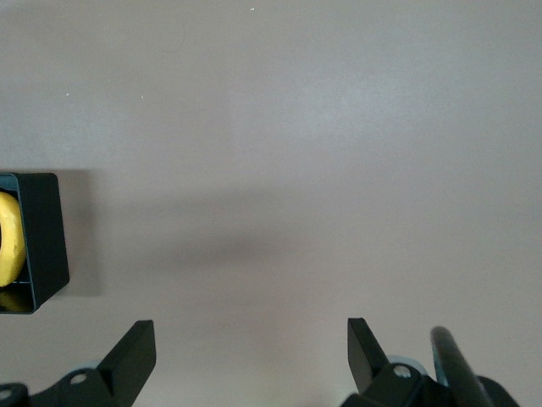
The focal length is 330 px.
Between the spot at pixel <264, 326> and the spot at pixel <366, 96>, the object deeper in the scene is the spot at pixel <264, 326>.
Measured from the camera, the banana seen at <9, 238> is 54 cm away.
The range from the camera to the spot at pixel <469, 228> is 58 cm.
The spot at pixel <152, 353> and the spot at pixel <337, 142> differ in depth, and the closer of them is the spot at pixel <152, 353>.
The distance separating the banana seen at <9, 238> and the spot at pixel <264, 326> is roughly 47 cm.
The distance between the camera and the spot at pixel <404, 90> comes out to 55 cm.
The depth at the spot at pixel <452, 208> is 58 cm.
